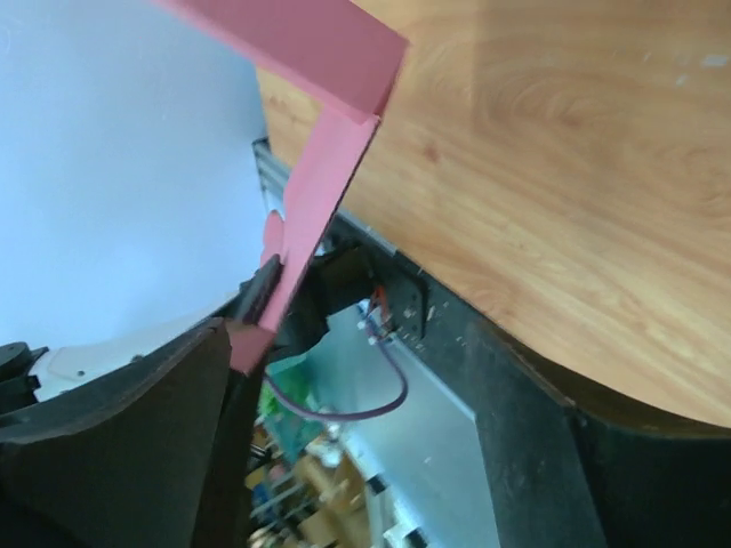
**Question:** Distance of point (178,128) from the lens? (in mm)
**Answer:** around 644 millimeters

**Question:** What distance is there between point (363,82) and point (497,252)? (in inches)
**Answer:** around 9.3 inches

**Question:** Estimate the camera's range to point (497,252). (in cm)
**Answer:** around 35.4 centimeters

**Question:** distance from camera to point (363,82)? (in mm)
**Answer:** around 141 millimeters

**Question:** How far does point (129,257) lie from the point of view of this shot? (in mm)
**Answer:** around 696 millimeters

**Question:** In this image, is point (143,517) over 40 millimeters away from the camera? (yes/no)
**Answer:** yes

